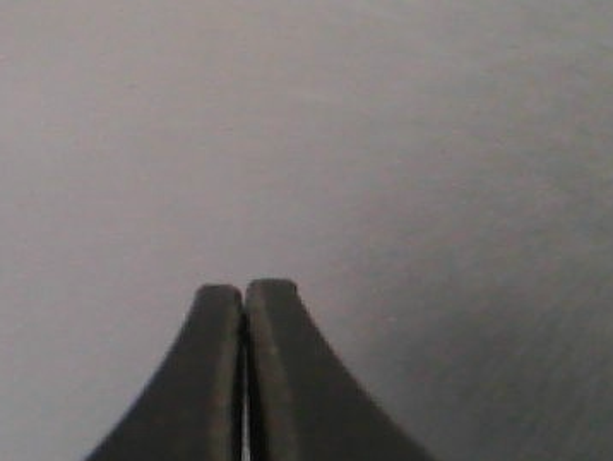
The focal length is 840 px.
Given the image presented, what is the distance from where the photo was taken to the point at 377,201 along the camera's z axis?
21.1cm

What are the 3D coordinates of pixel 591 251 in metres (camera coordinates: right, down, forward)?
(0.060, 0.004, 0.186)

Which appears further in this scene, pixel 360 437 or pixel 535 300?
pixel 535 300

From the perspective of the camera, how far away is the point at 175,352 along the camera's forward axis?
0.325 ft

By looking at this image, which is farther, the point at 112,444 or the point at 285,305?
the point at 285,305

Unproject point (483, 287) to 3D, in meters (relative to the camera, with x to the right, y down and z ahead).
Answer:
(0.039, 0.012, 0.197)

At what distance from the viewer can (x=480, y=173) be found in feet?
0.647

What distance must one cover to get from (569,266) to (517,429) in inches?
1.46

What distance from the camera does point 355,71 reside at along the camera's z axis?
21.2 centimetres

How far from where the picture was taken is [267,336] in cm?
10.1

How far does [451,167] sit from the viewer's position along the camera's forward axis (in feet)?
0.658

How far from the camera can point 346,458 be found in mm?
78

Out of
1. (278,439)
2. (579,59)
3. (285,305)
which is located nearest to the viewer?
(278,439)

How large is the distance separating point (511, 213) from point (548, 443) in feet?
0.159

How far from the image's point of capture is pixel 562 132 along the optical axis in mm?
187

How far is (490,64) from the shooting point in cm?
19.4

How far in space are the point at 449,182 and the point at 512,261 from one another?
23 mm

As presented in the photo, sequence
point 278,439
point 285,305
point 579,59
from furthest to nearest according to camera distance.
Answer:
point 579,59 > point 285,305 > point 278,439

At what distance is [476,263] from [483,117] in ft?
0.109

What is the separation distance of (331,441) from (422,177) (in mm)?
130

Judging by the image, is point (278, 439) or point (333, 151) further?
point (333, 151)

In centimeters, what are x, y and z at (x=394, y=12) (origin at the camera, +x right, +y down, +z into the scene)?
(2.2, -5.3, 20.6)
